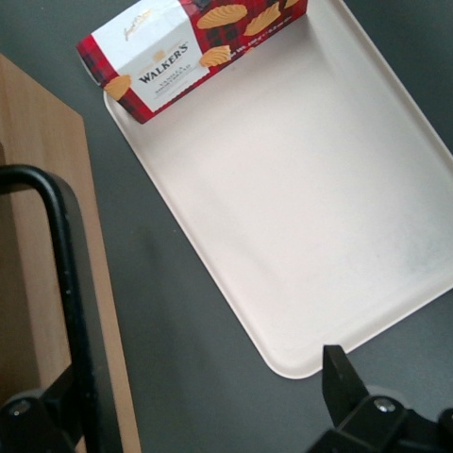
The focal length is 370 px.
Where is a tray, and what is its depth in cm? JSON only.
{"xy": [325, 189], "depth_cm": 37.7}
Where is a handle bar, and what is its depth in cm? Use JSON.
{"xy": [70, 274], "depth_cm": 11.6}
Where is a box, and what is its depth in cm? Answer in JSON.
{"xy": [183, 47], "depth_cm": 32.3}
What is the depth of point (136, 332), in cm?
39.1
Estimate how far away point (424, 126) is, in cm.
36.6
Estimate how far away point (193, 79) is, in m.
0.38
